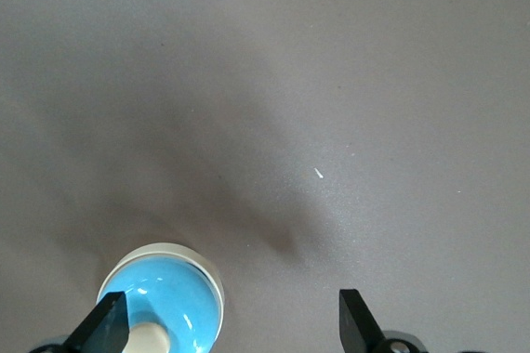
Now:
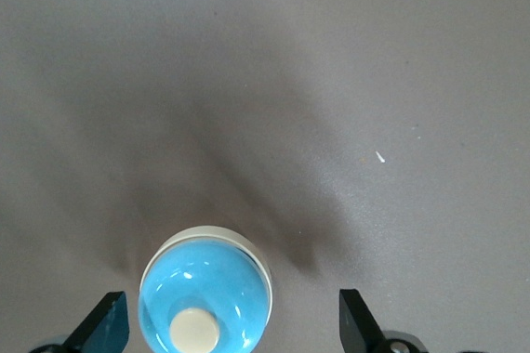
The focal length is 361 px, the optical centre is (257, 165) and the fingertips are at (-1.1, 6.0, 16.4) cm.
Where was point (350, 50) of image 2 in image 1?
[288, 76]
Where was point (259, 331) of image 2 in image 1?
[211, 338]
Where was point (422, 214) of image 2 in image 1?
[360, 223]
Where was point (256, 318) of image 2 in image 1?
[206, 327]
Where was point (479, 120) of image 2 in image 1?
[404, 137]
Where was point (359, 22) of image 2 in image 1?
[295, 51]
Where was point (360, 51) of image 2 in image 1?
[297, 77]
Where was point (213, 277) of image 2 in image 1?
[165, 292]
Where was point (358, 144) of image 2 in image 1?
[299, 161]
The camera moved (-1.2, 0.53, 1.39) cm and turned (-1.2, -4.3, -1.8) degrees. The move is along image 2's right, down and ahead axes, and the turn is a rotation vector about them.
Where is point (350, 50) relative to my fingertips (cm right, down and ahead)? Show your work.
Same point in image 1: (288, 76)
Lens distortion: small
Corrected for the turn = (288, 76) rotated by (1.2, 4.3, 1.8) degrees = (319, 68)
Disparity in x = 319 - 350 = -31 px
Pixels from centre = 319 - 257 = 62 px
Depth = (focal length · move right - pixels from centre · move ahead) / disparity = (361 · (-1.2) - 62 · 1.39) / (-31) = (-433.2 - 86.18) / (-31) = -519.38 / (-31) = 16.8 cm
Right of the camera = (x - centre x) · depth / focal length = (350 - 257) · 16.8 / 361 = 4.3 cm
Down from the camera = (y - centre y) · depth / focal length = (50 - 165) · 16.8 / 361 = -5.4 cm
Offset = (right, down, depth) - fingertips = (4.3, -5.4, 16.8) - (-1.1, 6.0, 16.4) = (5.4, -11.4, 0.4) cm
Between the fingers? no
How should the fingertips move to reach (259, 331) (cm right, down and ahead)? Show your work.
Same point in image 1: (211, 338)
Lens distortion: small
Corrected for the turn = (211, 338) rotated by (1.2, 4.3, 1.8) degrees = (233, 327)
Disparity in x = 233 - 259 = -26 px
Pixels from centre = 233 - 257 = -24 px
Depth = (focal length · move right - pixels from centre · move ahead) / disparity = (361 · (-1.2) - (-24) · 1.39) / (-26) = (-433.2 - (-33.36)) / (-26) = -399.84 / (-26) = 15.4 cm
Right of the camera = (x - centre x) · depth / focal length = (259 - 257) · 15.4 / 361 = 0.1 cm
Down from the camera = (y - centre y) · depth / focal length = (331 - 165) · 15.4 / 361 = 7.1 cm
Offset = (right, down, depth) - fingertips = (0.1, 7.1, 15.4) - (-1.1, 6.0, 16.4) = (1.2, 1.1, -1.0) cm
Between the fingers? maybe
